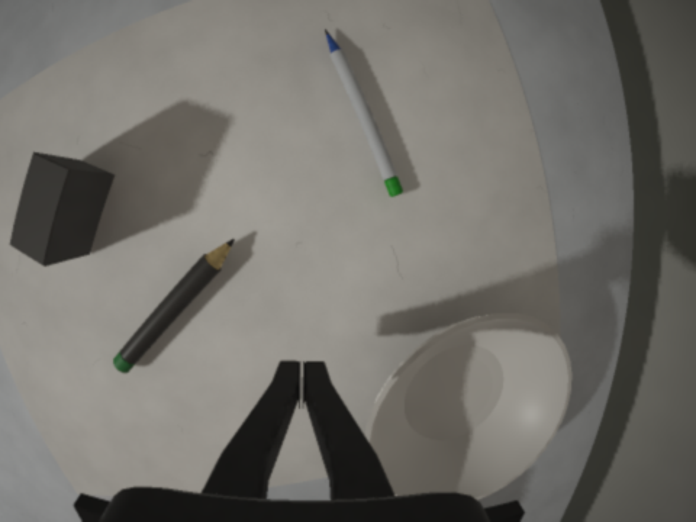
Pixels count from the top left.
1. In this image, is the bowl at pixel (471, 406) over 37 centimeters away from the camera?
No.
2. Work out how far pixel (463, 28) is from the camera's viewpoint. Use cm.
17.9
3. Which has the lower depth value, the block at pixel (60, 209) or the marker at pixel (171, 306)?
block
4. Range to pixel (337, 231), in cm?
18.7
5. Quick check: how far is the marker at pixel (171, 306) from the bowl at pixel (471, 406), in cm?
19.3
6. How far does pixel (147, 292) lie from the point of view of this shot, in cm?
17.9
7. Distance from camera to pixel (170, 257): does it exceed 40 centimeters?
No.
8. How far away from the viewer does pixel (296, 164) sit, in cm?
17.9
